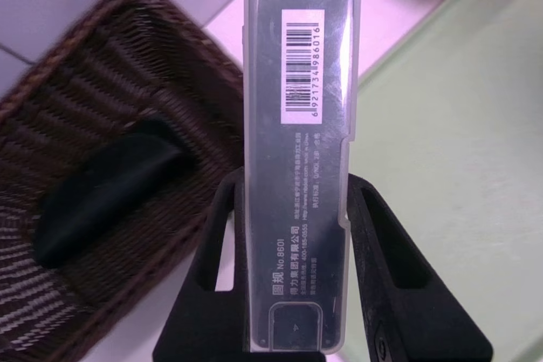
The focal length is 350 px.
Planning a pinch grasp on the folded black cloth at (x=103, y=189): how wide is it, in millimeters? 64 millimeters.
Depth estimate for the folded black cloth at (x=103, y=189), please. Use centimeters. 31.6 centimeters.
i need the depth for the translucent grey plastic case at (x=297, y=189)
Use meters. 0.093 meters.
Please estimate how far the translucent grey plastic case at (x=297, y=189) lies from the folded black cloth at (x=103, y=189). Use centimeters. 27.4 centimeters.
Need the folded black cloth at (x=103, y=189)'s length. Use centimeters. 17.4 centimeters.
